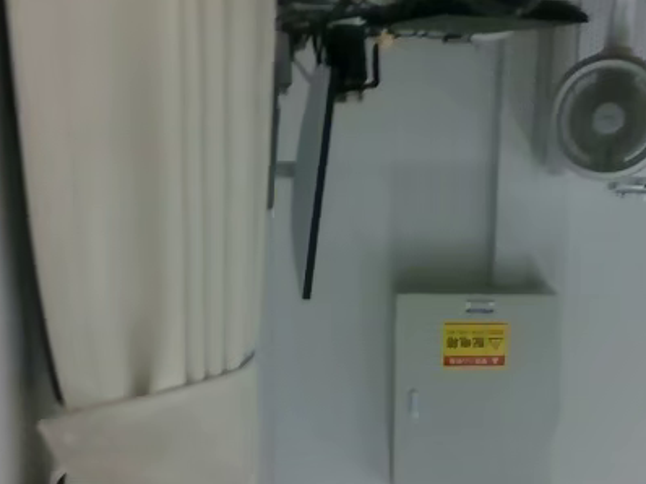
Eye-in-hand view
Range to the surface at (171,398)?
about 0.78 m
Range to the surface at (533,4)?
about 1.55 m
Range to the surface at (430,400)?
about 3.38 m
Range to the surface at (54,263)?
about 0.76 m
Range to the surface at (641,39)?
about 2.99 m
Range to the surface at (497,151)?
about 3.27 m
